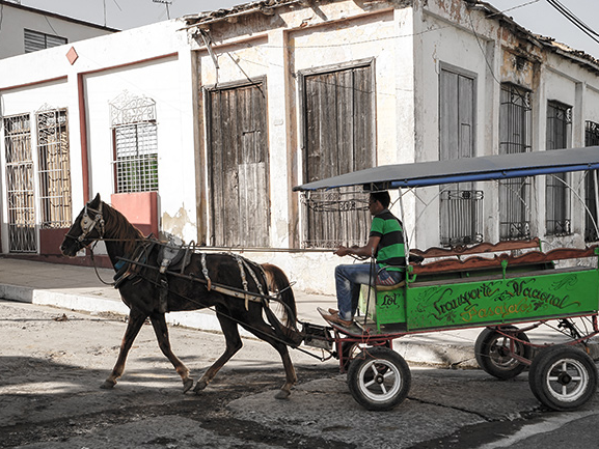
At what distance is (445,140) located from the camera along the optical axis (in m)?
10.4

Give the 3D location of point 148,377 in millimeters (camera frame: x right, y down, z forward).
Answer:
(-1455, 1485, 6182)

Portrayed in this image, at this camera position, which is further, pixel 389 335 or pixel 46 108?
pixel 46 108

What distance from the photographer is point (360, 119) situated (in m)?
10.1

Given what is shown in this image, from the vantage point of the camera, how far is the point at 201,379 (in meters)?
5.62

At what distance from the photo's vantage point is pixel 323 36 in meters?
10.4

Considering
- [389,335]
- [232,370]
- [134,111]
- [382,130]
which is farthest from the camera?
[134,111]

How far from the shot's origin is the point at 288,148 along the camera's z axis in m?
10.7

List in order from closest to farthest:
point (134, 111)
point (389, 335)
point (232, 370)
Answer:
point (389, 335), point (232, 370), point (134, 111)

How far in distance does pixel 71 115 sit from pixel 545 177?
1013 cm

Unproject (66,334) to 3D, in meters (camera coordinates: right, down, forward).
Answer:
(-2.96, 1.40, 8.14)

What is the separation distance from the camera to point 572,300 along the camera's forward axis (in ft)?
17.7

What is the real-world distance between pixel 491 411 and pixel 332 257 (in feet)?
17.3

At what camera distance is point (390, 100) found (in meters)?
9.74

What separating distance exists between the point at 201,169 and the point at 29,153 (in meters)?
5.24

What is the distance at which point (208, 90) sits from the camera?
11762mm

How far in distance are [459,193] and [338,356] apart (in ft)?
19.8

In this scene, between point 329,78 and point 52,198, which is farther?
point 52,198

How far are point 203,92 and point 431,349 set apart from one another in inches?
269

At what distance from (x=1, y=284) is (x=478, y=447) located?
31.4 ft

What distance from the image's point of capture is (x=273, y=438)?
4.47 m

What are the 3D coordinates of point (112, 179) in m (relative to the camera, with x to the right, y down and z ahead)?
(-3.87, -0.92, 13.24)

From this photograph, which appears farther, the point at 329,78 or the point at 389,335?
the point at 329,78
